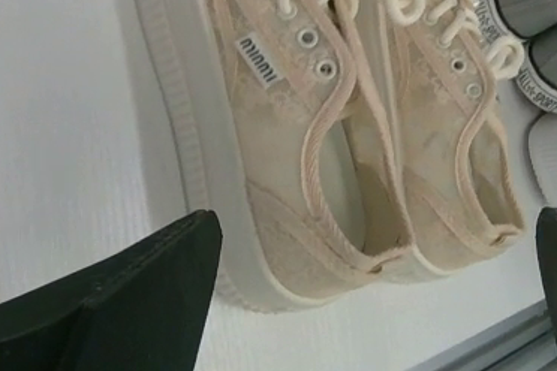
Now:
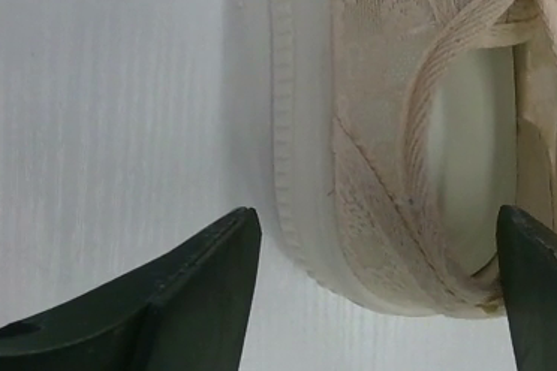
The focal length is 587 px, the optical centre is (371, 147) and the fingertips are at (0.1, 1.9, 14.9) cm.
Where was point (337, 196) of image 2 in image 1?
[263, 233]
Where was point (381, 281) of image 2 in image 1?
[303, 281]
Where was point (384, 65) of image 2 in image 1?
[282, 142]
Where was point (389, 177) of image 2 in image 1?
[300, 208]
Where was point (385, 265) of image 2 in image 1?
[306, 266]
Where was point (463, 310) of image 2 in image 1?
[360, 279]
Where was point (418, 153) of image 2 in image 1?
[317, 188]
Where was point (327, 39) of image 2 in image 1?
[234, 134]
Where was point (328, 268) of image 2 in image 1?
[259, 289]
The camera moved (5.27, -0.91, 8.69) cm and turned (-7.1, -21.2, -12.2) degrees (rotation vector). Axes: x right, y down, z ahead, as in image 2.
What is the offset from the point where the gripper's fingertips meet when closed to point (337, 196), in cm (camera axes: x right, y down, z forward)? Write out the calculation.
Match in image 1: (263, 233)
Lens distortion: small
Without the rotation = (263, 233) rotated by (7.1, 21.2, 12.2) degrees = (473, 158)
Disparity in x = 473 - 337 = 136 px
Pixels from centre = 473 - 371 = 102 px
Depth = (focal length · move right - pixels from centre · move ahead) / disparity = (587 · 5.27 - 102 · 8.69) / 136 = (3093.49 - 886.38) / 136 = 2207.11 / 136 = 16.2 cm
Right of the camera = (x - centre x) · depth / focal length = (337 - 371) · 16.2 / 587 = -0.9 cm
Down from the camera = (y - centre y) · depth / focal length = (196 - 147) · 16.2 / 587 = 1.4 cm
From the fingertips = (right, down, depth) - fingertips = (-0.9, 1.4, 16.2) - (0.1, 1.9, 14.9) = (-1.0, -0.5, 1.3) cm
Between the fingers? maybe
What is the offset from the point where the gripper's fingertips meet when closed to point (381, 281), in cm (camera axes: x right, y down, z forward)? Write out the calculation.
Match in image 1: (303, 281)
Lens distortion: small
Without the rotation = (303, 281) rotated by (7.1, 21.2, 12.2) degrees = (502, 214)
Disparity in x = 502 - 381 = 121 px
Pixels from centre = 502 - 371 = 131 px
Depth = (focal length · move right - pixels from centre · move ahead) / disparity = (587 · 5.27 - 131 · 8.69) / 121 = (3093.49 - 1138.39) / 121 = 1955.1 / 121 = 16.2 cm
Right of the camera = (x - centre x) · depth / focal length = (381 - 371) · 16.2 / 587 = 0.3 cm
Down from the camera = (y - centre y) · depth / focal length = (281 - 147) · 16.2 / 587 = 3.7 cm
From the fingertips = (right, down, depth) - fingertips = (0.3, 3.7, 16.2) - (0.1, 1.9, 14.9) = (0.2, 1.8, 1.3) cm
Between the fingers? no
